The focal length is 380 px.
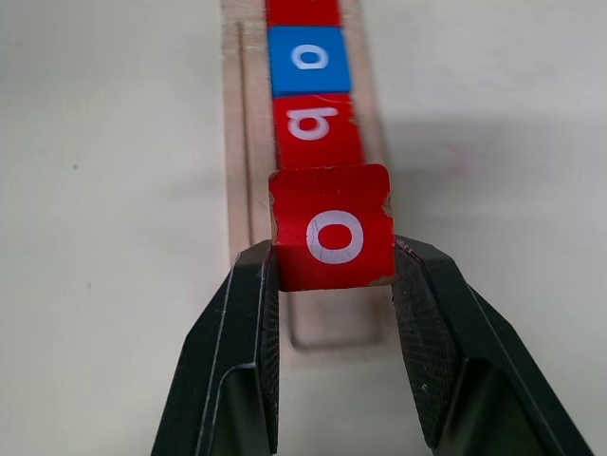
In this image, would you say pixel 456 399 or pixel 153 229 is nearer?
pixel 456 399

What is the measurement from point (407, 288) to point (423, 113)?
0.367 ft

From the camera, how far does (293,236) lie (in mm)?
96

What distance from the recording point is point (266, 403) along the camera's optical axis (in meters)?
0.06

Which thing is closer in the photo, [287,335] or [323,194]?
[323,194]

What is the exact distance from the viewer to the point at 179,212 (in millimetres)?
148

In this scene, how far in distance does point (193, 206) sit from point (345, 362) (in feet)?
0.27

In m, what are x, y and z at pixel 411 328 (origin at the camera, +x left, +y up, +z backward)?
(-0.024, -0.022, -0.081)

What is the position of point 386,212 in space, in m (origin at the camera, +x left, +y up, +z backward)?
(-0.023, 0.004, -0.097)

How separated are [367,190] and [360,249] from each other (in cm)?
1.6

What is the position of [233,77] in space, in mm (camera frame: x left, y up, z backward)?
(28, 65, -162)

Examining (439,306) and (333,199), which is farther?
(333,199)

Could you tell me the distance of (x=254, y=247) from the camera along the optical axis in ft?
0.31

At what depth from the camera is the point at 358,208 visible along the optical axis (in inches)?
3.82

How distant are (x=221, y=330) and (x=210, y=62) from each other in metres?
0.14

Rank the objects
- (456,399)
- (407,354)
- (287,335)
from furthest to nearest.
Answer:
(287,335) → (407,354) → (456,399)

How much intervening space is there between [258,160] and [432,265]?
3.70 inches

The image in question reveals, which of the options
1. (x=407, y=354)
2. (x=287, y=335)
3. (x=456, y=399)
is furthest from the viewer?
(x=287, y=335)

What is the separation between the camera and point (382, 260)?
0.10 metres

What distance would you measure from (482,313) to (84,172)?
15.1 centimetres

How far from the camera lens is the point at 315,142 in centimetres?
14.2

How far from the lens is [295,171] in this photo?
100mm

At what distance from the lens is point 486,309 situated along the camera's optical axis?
2.60 inches
